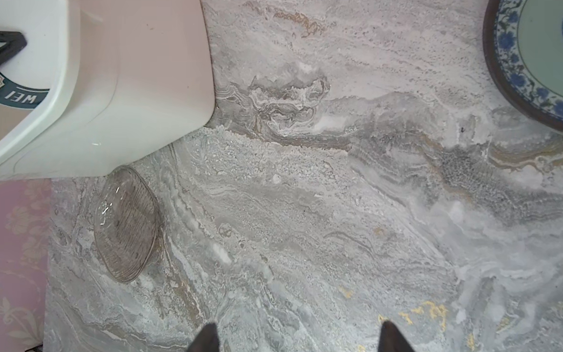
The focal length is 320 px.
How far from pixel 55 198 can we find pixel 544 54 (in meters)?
0.758

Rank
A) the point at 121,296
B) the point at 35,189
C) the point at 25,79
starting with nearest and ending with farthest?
the point at 25,79
the point at 121,296
the point at 35,189

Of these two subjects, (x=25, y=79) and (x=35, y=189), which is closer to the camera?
(x=25, y=79)

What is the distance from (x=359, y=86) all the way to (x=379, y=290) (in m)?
0.175

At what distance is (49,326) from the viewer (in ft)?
2.069

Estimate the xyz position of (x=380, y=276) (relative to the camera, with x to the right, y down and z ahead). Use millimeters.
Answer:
(89, 82, 285)

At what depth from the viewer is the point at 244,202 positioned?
374mm

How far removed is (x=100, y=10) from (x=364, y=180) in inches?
10.74

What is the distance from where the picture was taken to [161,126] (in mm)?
373

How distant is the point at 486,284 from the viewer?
0.240m

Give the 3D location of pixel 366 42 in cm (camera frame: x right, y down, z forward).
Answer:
(8.1, -12.0, 29.6)

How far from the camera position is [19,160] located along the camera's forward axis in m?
0.345

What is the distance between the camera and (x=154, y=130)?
378 mm

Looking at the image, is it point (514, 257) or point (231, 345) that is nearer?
point (514, 257)

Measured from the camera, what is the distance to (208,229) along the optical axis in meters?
0.406

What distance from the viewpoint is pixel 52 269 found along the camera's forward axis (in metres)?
0.634

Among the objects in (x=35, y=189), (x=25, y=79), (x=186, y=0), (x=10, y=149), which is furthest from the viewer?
(x=35, y=189)

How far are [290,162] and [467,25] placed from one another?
196 mm

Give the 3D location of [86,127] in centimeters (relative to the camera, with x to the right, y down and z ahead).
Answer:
(-18.9, -4.5, 32.0)

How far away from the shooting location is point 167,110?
0.350 meters

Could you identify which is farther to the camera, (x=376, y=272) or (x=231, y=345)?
(x=231, y=345)

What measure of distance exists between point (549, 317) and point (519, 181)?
8.9cm

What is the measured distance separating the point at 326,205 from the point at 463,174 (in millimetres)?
124
